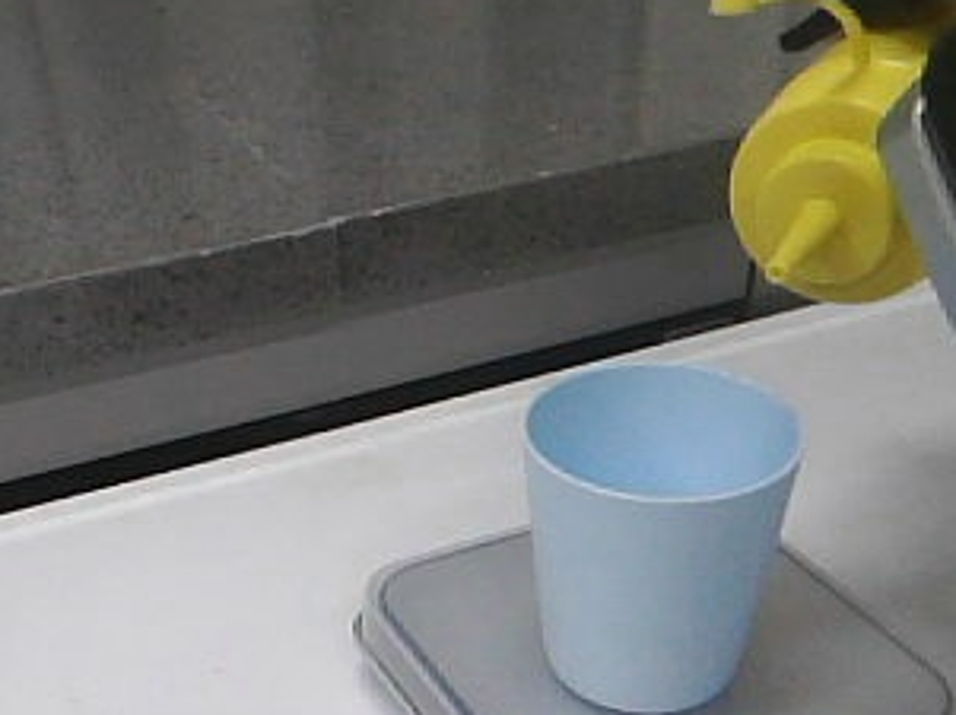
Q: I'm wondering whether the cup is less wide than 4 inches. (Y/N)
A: Y
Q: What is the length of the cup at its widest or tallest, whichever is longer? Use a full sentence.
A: The physical length of the cup comes to roughly 4.0 inches.
